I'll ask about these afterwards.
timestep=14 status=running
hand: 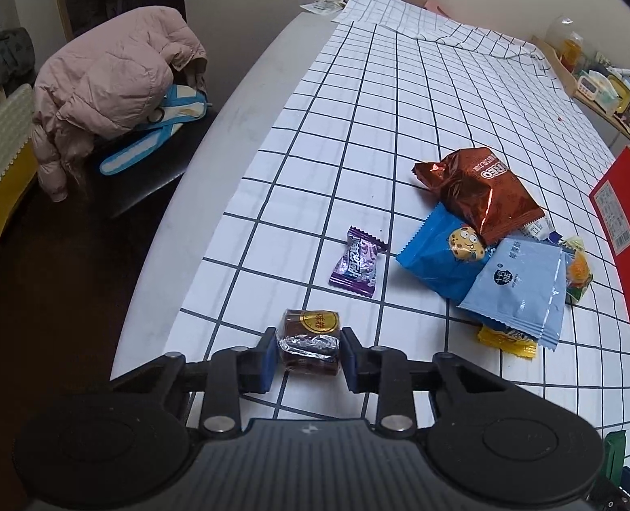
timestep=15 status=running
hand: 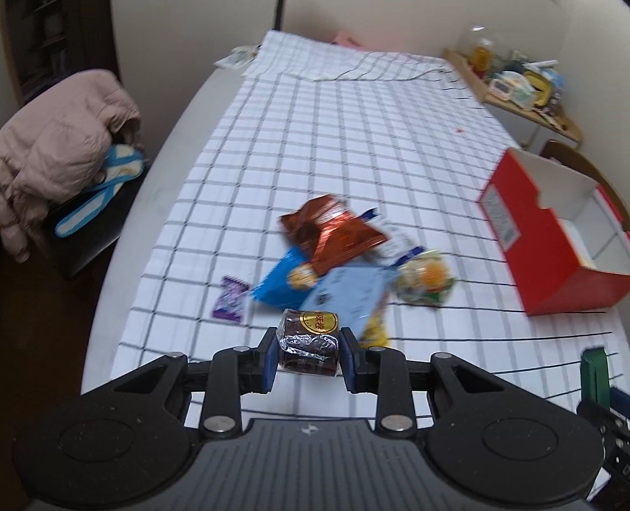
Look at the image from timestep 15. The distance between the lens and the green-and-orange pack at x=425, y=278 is 29 cm.
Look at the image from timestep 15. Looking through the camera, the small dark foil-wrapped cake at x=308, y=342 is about 14 cm away.
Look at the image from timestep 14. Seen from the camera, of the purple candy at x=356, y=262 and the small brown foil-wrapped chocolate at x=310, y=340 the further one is the purple candy.
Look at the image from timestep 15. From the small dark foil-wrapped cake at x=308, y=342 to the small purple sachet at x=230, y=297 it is 15 cm.
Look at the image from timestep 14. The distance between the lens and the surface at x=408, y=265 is 18 cm.
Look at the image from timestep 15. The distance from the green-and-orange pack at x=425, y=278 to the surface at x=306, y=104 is 44 cm.
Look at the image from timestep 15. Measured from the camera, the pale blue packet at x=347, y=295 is 23 cm away.
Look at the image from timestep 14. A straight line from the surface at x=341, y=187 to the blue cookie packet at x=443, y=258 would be 10 cm long.
